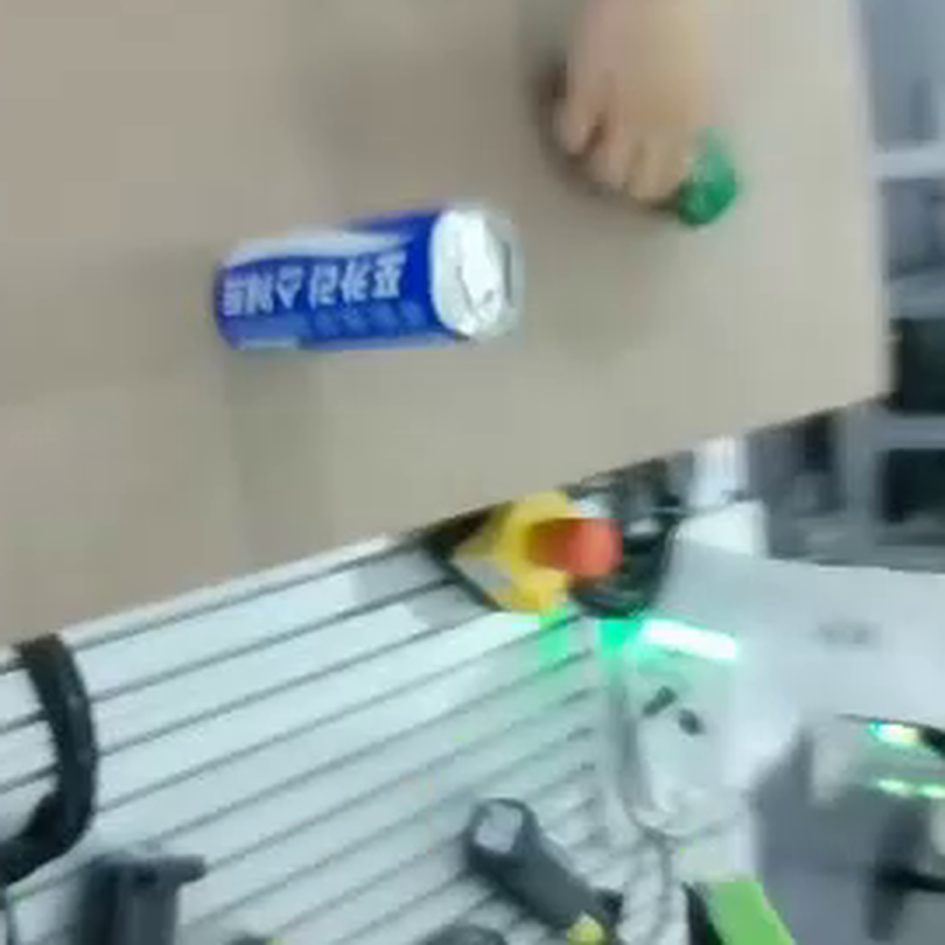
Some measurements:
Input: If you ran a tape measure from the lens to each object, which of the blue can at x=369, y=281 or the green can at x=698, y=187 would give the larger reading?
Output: the green can
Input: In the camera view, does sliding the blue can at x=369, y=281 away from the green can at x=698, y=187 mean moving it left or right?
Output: left
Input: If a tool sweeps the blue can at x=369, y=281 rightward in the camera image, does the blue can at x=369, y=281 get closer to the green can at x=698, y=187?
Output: yes
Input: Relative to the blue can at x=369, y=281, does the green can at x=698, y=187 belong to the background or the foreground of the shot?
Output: the background
